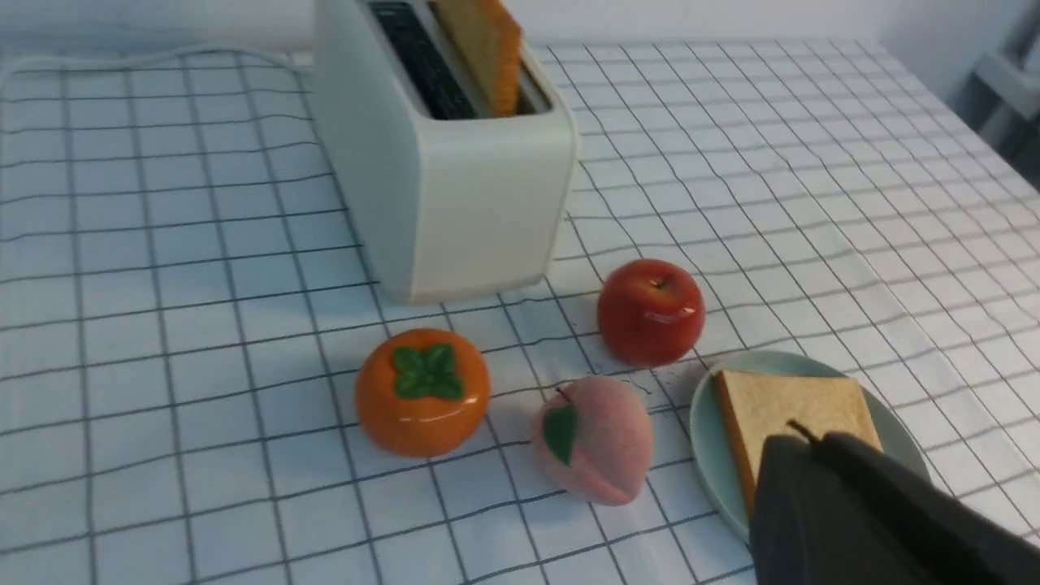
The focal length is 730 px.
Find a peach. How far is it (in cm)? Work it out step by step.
Position in the image: (594, 431)
Opposite edges: (536, 417), (651, 457)
Apparent size = √((651 - 536)² + (457 - 417)²) = 122 px
Actual size ≈ 7.6 cm
Distance from the camera = focal length × actual size / apparent size = 730 × 7.6 / 122 = 45.5 cm
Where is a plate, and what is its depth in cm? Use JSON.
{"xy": [767, 362], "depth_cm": 59.6}
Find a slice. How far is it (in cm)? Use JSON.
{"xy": [764, 400], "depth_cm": 54.2}
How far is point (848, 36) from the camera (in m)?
1.066
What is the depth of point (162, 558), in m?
0.401
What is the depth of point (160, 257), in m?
0.532
